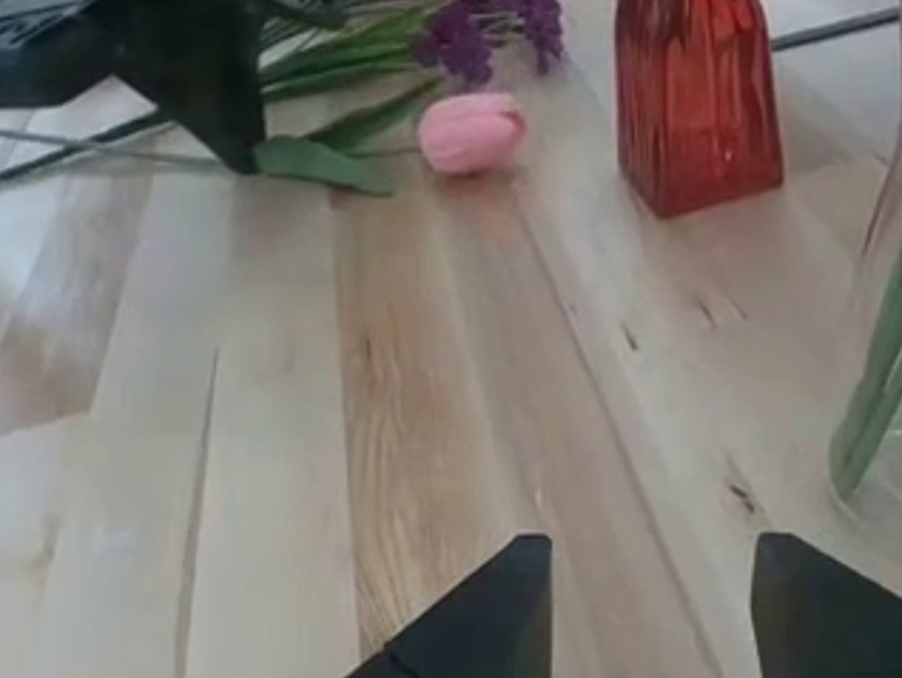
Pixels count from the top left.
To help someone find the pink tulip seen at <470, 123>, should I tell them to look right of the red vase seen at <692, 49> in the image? no
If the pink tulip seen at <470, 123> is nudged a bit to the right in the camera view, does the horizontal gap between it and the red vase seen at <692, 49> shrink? yes
